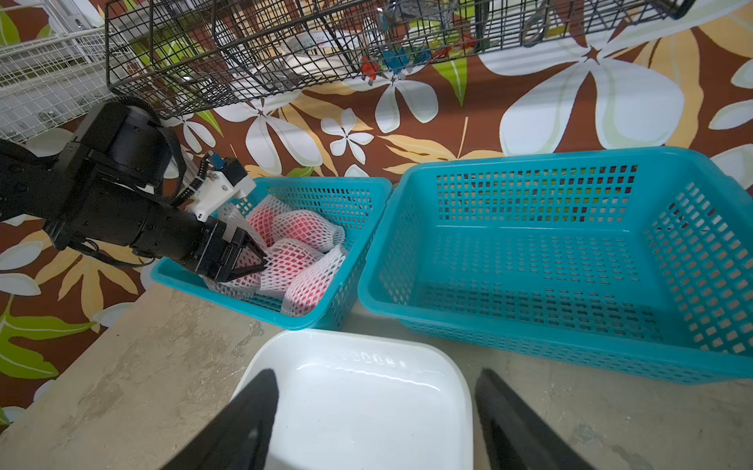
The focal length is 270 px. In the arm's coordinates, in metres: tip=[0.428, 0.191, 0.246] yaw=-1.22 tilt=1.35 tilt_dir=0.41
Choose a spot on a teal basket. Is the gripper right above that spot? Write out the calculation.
Teal basket: pixel (581, 258)
Spot straight below the gripper: below the image
Gap right in the image: about 0.230 m
Gap up in the image: about 0.218 m
Image right, in the arm's axes = (cos(yaw), sin(yaw)) = (cos(-1.22), sin(-1.22)) = (0.344, -0.939)
Image up, in the arm's axes = (-sin(yaw), cos(yaw)) = (0.939, 0.344)
Move = gap right * image right + gap up * image up = 0.230 * (0.344, -0.939) + 0.218 * (0.939, 0.344) = (0.284, -0.141) m
Target = tip + move = (0.428, 0.191) + (0.284, -0.141) = (0.712, 0.050) m
Length of the move = sqrt(0.284^2 + (-0.141)^2) = 0.317 m
Lined up (within 0.02 m)? 0.317 >= 0.02, so no
